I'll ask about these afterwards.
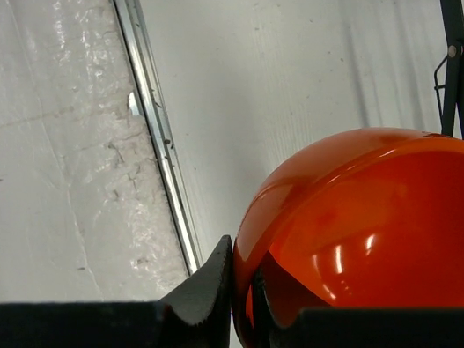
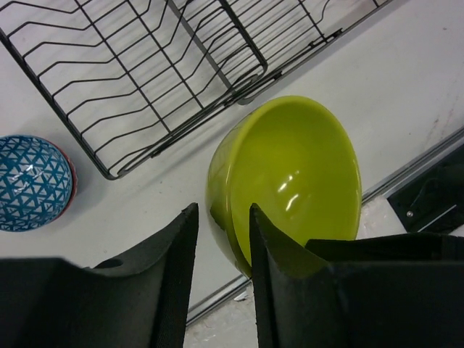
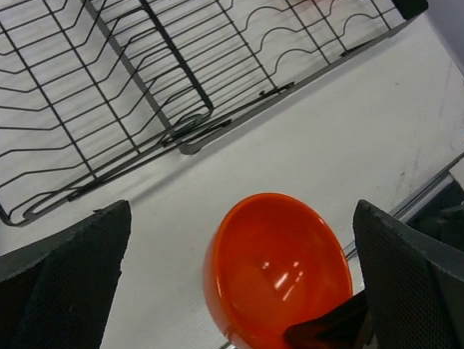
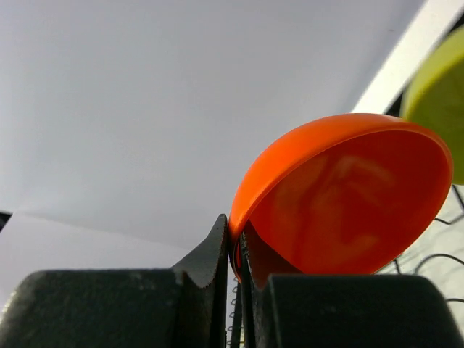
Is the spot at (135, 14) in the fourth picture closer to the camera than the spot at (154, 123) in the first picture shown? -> no
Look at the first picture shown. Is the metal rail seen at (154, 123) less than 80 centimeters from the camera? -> yes
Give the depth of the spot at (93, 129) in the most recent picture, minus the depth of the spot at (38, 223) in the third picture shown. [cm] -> 22.1 centimeters
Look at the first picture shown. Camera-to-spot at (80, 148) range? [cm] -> 33.7 centimeters
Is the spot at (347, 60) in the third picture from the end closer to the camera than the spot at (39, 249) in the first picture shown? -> no
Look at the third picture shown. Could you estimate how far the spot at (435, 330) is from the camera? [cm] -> 8.2 centimeters
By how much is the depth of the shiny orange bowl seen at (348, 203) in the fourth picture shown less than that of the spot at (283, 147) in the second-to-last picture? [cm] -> 35.0 centimeters
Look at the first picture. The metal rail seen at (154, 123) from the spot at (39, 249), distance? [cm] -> 16.7 centimeters
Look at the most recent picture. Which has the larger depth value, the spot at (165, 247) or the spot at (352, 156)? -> the spot at (165, 247)
